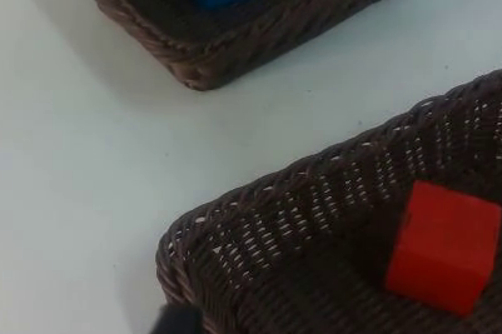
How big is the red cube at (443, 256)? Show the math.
True size: about 6.7 cm
Edges: (429, 304), (463, 194)
Size in the image = sqrt((463 - 429)^2 + (304 - 194)^2) = 115 px
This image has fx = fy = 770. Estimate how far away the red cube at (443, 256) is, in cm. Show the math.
Depth = focal length * true size / size in the image = 770 * 6.7 / 115 = 44.9 cm
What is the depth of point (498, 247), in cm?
48.0
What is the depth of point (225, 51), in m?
0.51
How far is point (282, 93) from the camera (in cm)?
57.1
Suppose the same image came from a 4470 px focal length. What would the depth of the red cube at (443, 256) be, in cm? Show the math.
Depth = focal length * true size / size in the image = 4470 * 6.7 / 115 = 260.4 cm
